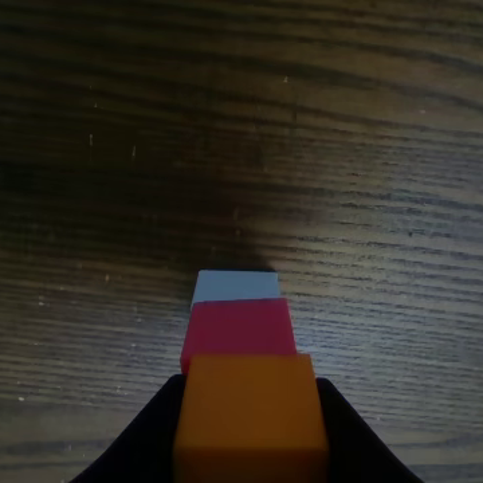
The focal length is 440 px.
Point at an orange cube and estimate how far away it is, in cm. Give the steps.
Position in the image: (251, 438)
Edges: (180, 418), (322, 418)
Span in the image = 322 - 180 = 142 px
Real span ~ 2.4 cm
Depth = focal length * real span / span in the image = 440 * 2.4 / 142 = 7.4 cm
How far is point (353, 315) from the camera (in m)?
0.15
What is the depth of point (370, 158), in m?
0.13
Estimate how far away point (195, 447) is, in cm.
6.9
